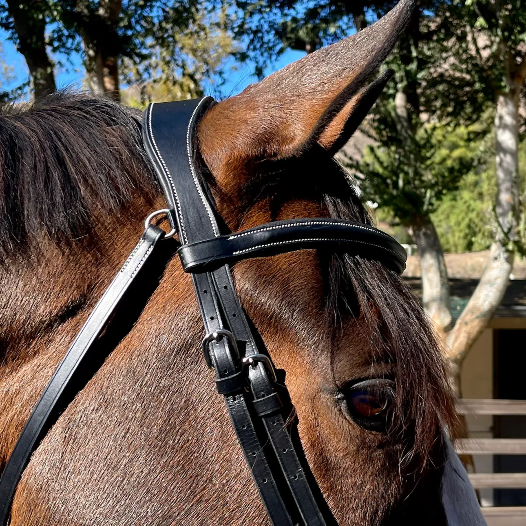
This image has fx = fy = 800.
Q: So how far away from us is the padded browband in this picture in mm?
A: Around 609 mm
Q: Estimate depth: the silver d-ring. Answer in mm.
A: Around 613 mm
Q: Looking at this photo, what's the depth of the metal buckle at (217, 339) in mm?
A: Around 587 mm
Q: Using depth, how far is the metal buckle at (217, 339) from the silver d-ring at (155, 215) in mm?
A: Around 107 mm
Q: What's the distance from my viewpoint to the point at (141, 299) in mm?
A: Around 611 mm
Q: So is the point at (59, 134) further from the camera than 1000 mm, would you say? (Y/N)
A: N
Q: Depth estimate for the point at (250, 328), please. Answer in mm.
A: Around 599 mm
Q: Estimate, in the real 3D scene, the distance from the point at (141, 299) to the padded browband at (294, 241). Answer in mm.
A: Around 124 mm
